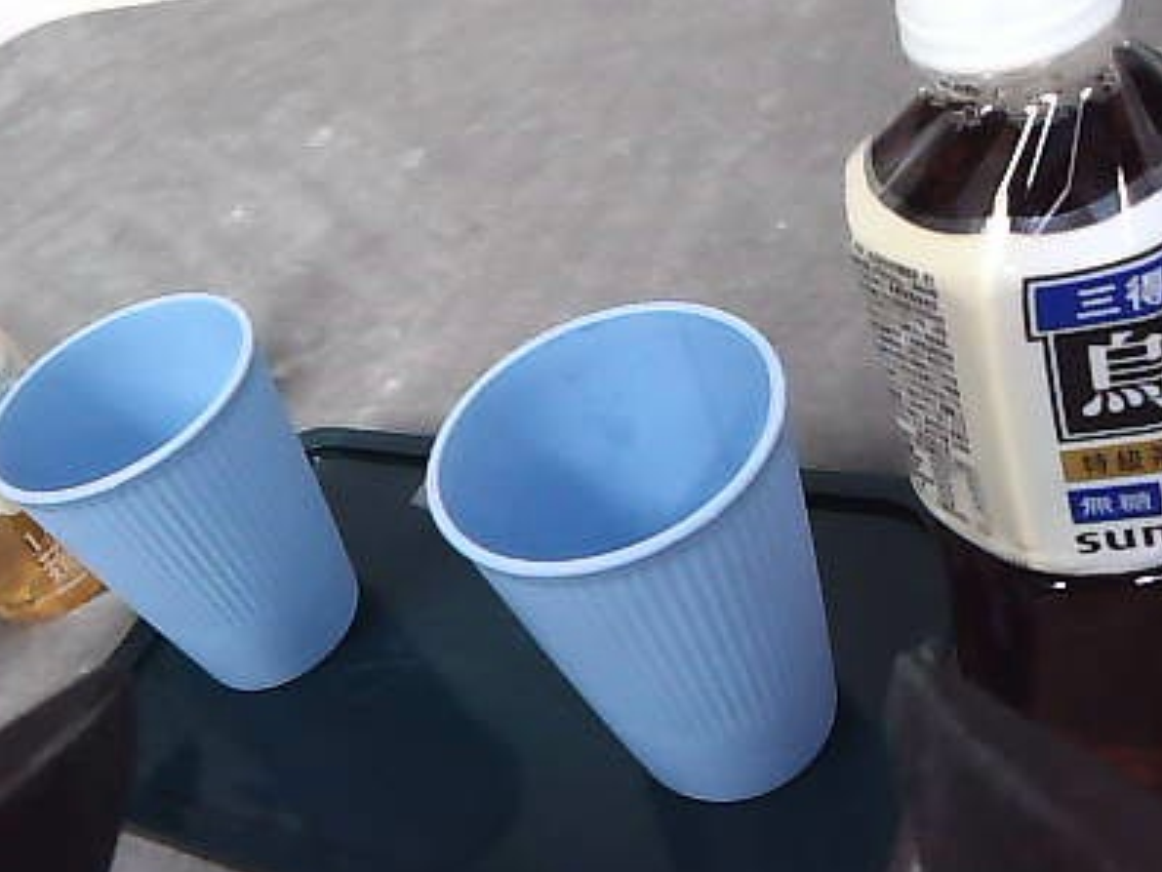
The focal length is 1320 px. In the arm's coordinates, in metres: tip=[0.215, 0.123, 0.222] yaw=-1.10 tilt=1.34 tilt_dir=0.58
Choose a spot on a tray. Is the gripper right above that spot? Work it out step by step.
Tray: at (425, 785)
Where the gripper would land: below the picture
Gap right in the picture: about -0.104 m
Gap up in the picture: about 0.150 m
Picture right, in the arm's axes = (cos(yaw), sin(yaw)) = (cos(-1.10), sin(-1.10)) = (0.454, -0.891)
Picture up, in the arm's axes = (-sin(yaw), cos(yaw)) = (0.891, 0.454)
Move = gap right * picture right + gap up * picture up = -0.104 * (0.454, -0.891) + 0.150 * (0.891, 0.454) = (0.086, 0.161) m
New position = tip + move = (0.215, 0.123) + (0.086, 0.161) = (0.301, 0.284) m
Length of the move = sqrt(0.086^2 + 0.161^2) = 0.183 m
Lined up (within 0.02 m)? 0.183 >= 0.02, so no
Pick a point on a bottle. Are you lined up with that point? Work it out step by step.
Bottle: at (1052, 215)
Where the gripper would land: below the picture
Gap right in the picture: about 0.072 m
Gap up in the picture: about 0.088 m
Picture right, in the arm's axes = (cos(yaw), sin(yaw)) = (cos(-1.10), sin(-1.10)) = (0.454, -0.891)
Picture up, in the arm's axes = (-sin(yaw), cos(yaw)) = (0.891, 0.454)
Move = gap right * picture right + gap up * picture up = 0.072 * (0.454, -0.891) + 0.088 * (0.891, 0.454) = (0.111, -0.024) m
New position = tip + move = (0.215, 0.123) + (0.111, -0.024) = (0.326, 0.099) m
Length of the move = sqrt(0.111^2 + (-0.024)^2) = 0.114 m
Lined up (within 0.02 m)? 0.114 >= 0.02, so no
